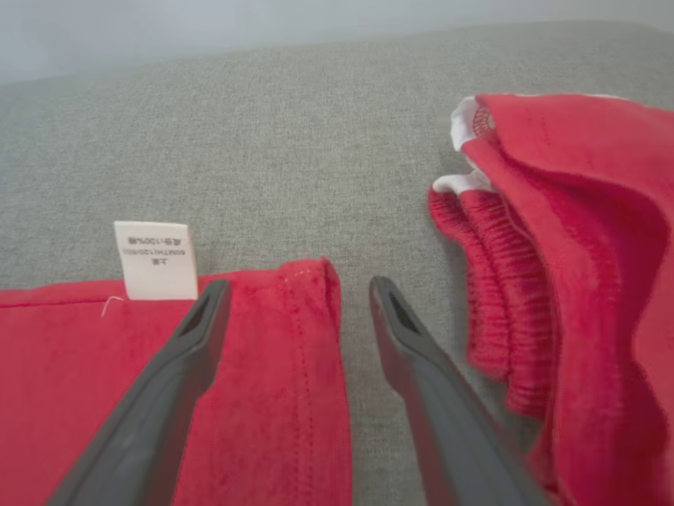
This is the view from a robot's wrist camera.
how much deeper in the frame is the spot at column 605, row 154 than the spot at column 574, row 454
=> 0.031 m.
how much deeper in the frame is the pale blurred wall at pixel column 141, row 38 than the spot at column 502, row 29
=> 0.112 m.
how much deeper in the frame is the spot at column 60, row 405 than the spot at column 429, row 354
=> 0.033 m.
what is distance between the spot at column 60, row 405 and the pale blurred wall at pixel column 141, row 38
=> 0.385 m.
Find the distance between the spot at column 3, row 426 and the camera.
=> 0.110 m.
